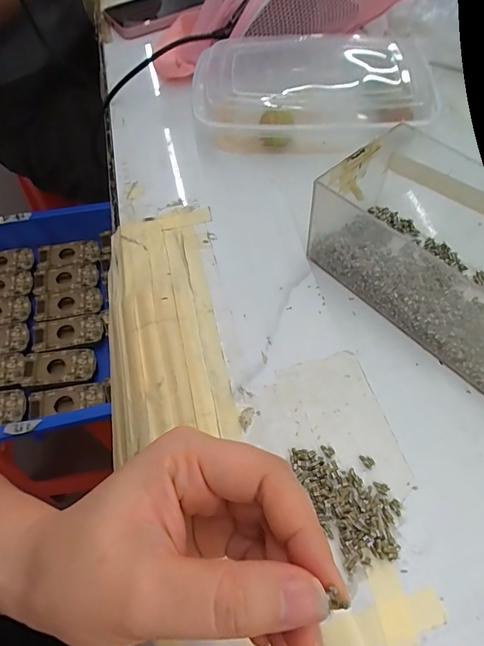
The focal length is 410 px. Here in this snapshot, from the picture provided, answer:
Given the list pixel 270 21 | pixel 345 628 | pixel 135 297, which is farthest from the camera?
pixel 270 21

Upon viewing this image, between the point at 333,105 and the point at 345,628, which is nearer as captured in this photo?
the point at 345,628

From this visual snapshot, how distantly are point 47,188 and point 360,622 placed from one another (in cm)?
87.7

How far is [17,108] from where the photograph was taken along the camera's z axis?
0.69 m

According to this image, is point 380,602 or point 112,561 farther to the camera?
point 380,602

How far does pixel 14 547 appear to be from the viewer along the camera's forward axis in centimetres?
16.1

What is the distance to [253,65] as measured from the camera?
37.9cm

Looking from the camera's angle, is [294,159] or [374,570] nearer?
[374,570]

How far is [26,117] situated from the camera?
2.306 ft

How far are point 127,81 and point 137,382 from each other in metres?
0.33

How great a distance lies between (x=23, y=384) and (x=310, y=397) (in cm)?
45.8

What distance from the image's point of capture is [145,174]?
0.36 metres

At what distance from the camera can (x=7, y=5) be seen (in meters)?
0.57

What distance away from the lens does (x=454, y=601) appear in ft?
0.65

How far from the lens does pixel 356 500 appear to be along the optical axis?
8.58 inches

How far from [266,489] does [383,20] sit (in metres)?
0.53

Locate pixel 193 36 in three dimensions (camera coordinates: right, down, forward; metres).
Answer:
(-0.050, -0.291, 0.413)

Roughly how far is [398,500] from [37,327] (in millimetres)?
551

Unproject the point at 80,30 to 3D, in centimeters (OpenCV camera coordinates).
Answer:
(-25.8, -46.7, 64.6)

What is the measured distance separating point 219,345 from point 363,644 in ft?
0.57

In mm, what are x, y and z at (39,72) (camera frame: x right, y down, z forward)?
(-329, -408, 659)

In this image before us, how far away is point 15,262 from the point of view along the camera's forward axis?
663 millimetres

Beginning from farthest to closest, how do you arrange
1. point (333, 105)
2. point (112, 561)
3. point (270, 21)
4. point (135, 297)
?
point (270, 21), point (333, 105), point (135, 297), point (112, 561)
